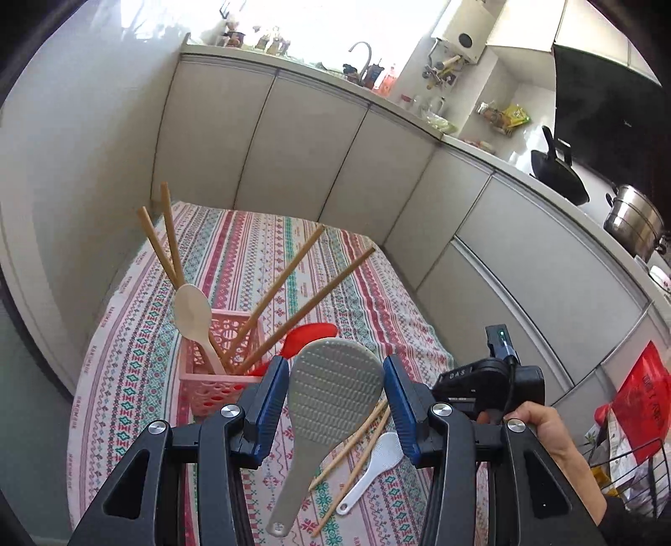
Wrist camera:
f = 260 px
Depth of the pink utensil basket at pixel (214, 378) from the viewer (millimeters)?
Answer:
~183mm
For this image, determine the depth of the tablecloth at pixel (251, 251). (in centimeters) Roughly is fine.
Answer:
~50cm
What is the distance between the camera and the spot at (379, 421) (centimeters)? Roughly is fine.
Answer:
~33cm
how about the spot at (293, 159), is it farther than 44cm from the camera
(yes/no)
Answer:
yes
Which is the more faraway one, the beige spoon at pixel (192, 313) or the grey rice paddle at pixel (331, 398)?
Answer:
the beige spoon
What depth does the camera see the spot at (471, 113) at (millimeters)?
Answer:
~1125mm
